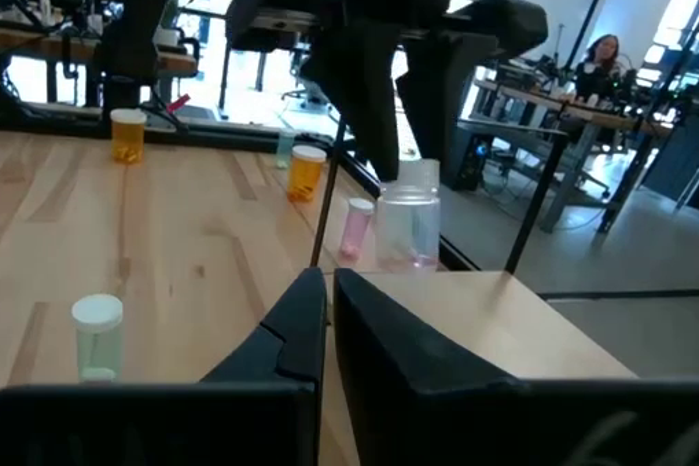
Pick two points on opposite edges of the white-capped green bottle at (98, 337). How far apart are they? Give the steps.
True size ≈ 2.5 cm
Edges: (76, 337), (122, 337)
Apparent size = 122 − 76 = 46 px
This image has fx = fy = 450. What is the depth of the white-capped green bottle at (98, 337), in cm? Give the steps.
Distance from the camera = focal length × true size ÷ apparent size = 450 × 2.5 ÷ 46 = 24.5 cm
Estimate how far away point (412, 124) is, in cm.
25.9
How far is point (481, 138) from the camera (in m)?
3.458
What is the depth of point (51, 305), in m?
0.333
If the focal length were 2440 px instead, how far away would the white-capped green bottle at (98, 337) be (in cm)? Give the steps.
Distance from the camera = focal length × true size ÷ apparent size = 2440 × 2.5 ÷ 46 = 132.6 cm
